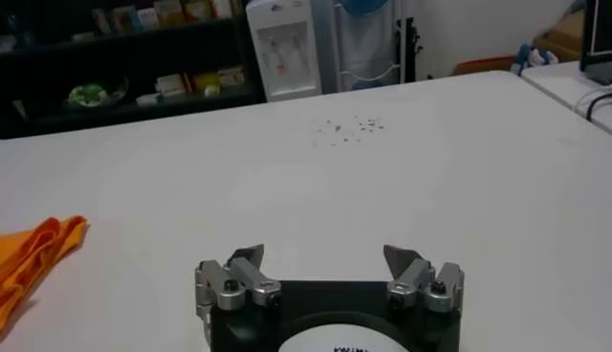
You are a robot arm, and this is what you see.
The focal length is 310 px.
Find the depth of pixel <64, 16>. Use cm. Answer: 177.0cm.
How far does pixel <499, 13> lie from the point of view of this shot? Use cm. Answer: I'd say 175.7cm.
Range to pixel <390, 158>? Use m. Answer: Close to 0.423m.
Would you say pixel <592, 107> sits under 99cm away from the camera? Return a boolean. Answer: True
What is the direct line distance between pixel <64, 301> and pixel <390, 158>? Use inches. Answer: The distance is about 15.8in.
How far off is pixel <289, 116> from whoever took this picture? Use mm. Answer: The depth is 580mm.
